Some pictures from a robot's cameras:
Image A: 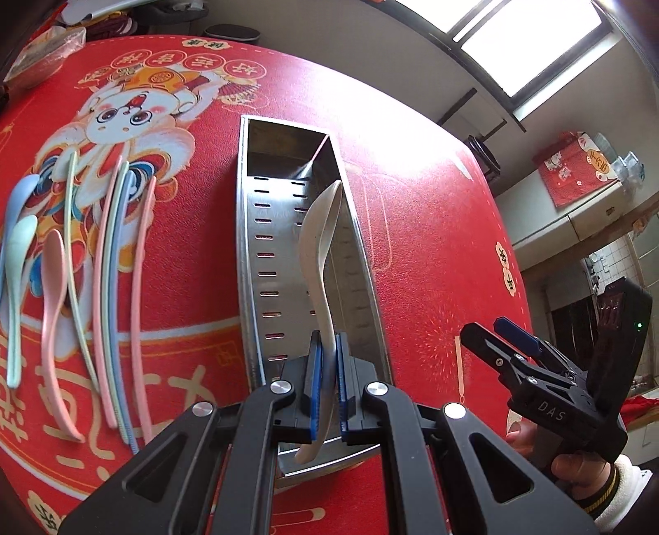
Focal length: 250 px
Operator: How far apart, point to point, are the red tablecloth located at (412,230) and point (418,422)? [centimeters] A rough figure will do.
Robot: 26
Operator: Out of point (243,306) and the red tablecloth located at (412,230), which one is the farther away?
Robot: red tablecloth located at (412,230)
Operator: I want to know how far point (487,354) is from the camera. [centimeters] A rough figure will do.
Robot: 13
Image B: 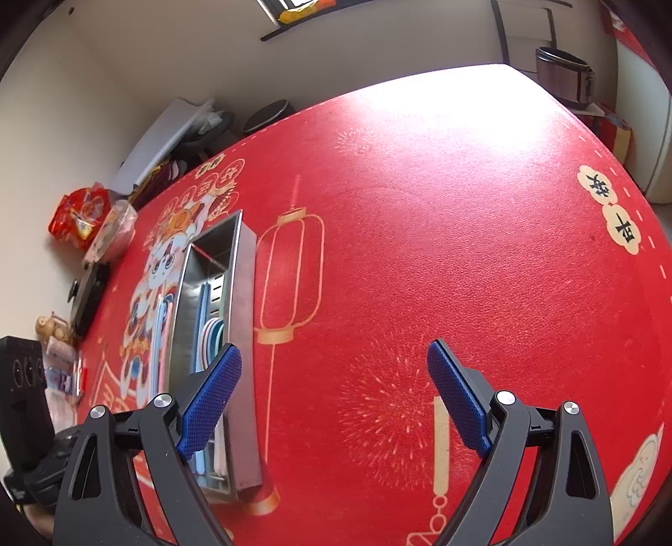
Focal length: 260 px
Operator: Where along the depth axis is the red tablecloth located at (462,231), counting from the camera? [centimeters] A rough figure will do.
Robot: 19
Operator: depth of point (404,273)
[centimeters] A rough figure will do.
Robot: 20
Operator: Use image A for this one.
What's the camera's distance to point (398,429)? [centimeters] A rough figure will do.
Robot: 6
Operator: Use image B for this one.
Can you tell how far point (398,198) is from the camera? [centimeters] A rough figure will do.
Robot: 24
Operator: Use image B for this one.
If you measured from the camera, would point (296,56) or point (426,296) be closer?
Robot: point (426,296)
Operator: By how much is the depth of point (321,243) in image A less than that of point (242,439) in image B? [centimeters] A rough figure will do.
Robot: 5
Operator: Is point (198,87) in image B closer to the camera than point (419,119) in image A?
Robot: No
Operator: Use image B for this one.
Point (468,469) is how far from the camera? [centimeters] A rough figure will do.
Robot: 11
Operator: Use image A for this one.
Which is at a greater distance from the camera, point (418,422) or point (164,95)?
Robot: point (164,95)
